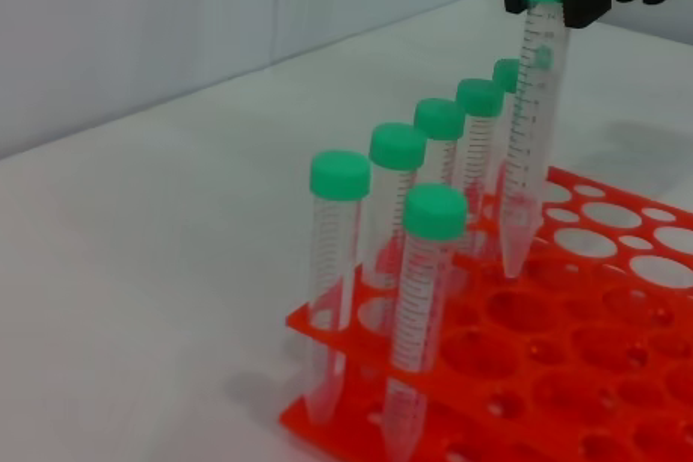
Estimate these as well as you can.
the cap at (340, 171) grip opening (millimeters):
20
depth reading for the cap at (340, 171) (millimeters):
312
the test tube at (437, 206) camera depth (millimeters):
297
